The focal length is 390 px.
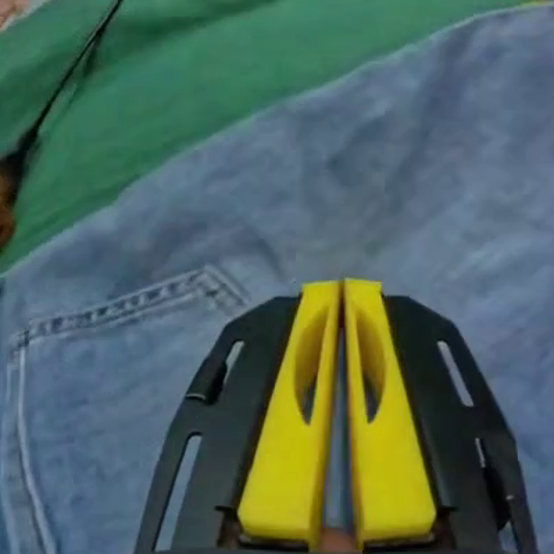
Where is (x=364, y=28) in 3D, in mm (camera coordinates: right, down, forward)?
(72, -231, 316)

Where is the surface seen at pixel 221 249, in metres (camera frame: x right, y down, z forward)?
(-0.036, -0.018, 0.255)

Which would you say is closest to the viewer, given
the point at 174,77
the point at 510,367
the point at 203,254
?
the point at 510,367

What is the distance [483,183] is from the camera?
229 mm

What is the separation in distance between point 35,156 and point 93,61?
0.413 ft

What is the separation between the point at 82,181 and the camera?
329 mm

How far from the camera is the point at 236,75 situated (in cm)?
32.6

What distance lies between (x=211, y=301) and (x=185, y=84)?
0.222 metres

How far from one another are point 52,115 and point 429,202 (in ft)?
1.323

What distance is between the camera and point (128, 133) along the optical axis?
0.334m

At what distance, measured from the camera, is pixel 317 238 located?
9.61 inches

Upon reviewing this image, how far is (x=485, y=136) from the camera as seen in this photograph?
238 mm

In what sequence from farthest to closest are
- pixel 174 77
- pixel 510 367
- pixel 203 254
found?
pixel 174 77
pixel 203 254
pixel 510 367

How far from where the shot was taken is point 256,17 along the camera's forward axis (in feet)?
1.176

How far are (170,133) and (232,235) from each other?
0.422 feet

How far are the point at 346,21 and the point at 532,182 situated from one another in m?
0.235

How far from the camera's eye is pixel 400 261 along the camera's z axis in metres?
0.224

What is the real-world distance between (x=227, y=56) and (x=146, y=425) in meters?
0.319

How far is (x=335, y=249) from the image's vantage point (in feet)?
0.783

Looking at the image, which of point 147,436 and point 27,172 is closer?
point 147,436

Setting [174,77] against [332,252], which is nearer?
[332,252]

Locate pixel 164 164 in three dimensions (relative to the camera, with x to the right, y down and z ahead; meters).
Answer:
(-0.088, -0.086, 0.293)
